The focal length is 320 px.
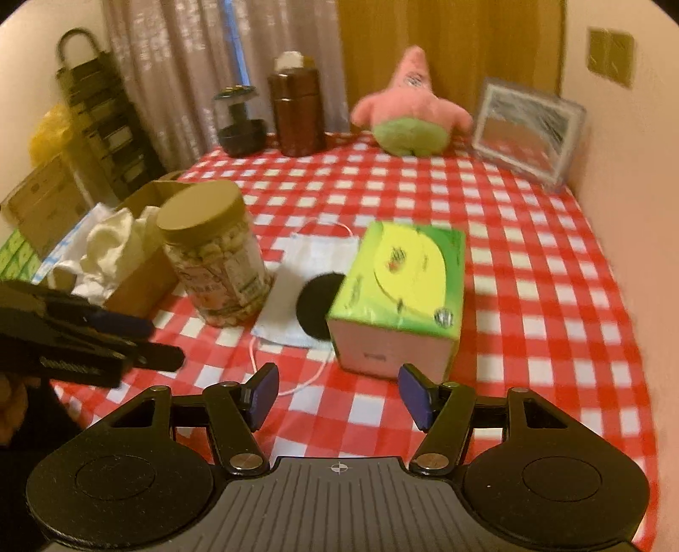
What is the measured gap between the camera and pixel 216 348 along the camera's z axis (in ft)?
1.057

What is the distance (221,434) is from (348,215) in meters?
0.419

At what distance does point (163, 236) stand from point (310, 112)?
1.517ft

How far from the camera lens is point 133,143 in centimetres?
179.7

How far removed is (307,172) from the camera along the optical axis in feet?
1.916

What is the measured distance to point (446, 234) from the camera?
279 mm

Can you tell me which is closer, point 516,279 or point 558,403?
point 558,403

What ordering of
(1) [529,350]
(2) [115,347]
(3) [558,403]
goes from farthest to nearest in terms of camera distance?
(1) [529,350]
(3) [558,403]
(2) [115,347]

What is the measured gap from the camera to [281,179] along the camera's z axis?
0.578 metres

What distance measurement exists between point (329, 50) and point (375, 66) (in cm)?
94.3

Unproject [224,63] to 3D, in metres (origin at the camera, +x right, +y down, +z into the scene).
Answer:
(-0.611, -1.224, 1.297)

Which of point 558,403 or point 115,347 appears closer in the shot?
point 115,347

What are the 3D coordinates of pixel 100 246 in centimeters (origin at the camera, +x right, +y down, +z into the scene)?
(-30.6, -5.8, 32.0)

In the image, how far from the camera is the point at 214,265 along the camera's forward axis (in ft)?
0.933

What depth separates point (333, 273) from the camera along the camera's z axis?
377 millimetres

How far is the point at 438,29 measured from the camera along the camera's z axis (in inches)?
18.59

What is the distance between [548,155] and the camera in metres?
0.441

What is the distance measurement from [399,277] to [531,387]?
165 mm

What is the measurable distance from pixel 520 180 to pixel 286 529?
24.71 inches

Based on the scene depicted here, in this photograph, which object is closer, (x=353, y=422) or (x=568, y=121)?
(x=353, y=422)

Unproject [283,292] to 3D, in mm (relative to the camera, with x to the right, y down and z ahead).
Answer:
(-64, 1, 363)

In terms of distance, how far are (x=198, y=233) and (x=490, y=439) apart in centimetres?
30.6

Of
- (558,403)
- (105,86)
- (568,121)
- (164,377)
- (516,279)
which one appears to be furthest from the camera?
(105,86)
